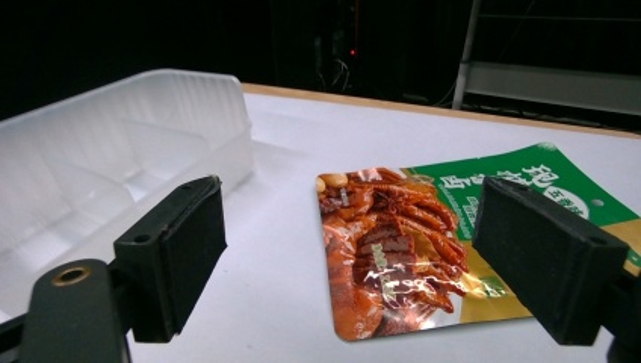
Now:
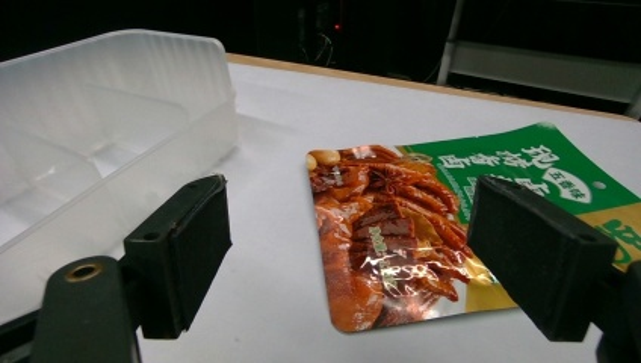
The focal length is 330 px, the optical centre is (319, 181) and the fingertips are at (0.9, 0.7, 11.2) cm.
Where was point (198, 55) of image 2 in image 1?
[218, 90]
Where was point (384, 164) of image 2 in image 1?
[388, 185]
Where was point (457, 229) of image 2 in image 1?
[455, 245]
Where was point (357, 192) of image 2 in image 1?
[362, 212]
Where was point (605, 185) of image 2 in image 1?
[603, 202]
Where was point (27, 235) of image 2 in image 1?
[69, 254]
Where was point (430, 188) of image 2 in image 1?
[430, 207]
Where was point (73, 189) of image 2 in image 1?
[109, 213]
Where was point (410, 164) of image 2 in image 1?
[413, 185]
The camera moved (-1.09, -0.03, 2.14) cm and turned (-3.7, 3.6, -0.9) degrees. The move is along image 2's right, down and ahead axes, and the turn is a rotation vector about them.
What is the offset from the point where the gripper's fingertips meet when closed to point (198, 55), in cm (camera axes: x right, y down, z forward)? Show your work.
Same point in image 1: (218, 90)
Lens distortion: small
Corrected for the turn = (218, 90) rotated by (3.7, -3.6, 0.9) degrees = (194, 63)
Parallax in y = 63 − 55 = 8 px, too small to triangulate
Depth ≈ 28.8 cm
Right of the camera ≈ -10.7 cm
Down from the camera ≈ -11.1 cm
Offset = (right, down, depth) − fingertips = (-10.7, -11.1, 28.8) − (0.9, 0.7, 11.2) = (-11.6, -11.8, 17.6) cm
Between the fingers? no
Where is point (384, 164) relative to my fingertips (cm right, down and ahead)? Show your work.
Same point in image 1: (388, 185)
Lens distortion: small
Corrected for the turn = (388, 185) rotated by (3.7, -3.6, 0.9) degrees = (367, 165)
Parallax in x = 367 − 384 = -17 px
Pixels from centre = 367 − 319 = 48 px
Depth = (focal length × move right − pixels from centre × move ahead) ÷ parallax = (330 × (-1.09) − 48 × 2.14) ÷ (-17) = (-359.7 − 102.72) ÷ (-17) = -462.42 ÷ (-17) = 27.2 cm
Right of the camera = (x − centre x) × depth ÷ focal length = (384 − 319) × 27.2 ÷ 330 = 5.4 cm
Down from the camera = (y − centre y) × depth ÷ focal length = (164 − 181) × 27.2 ÷ 330 = -1.4 cm
Offset = (right, down, depth) − fingertips = (5.4, -1.4, 27.2) − (0.9, 0.7, 11.2) = (4.5, -2.1, 16.0) cm
Between the fingers? no
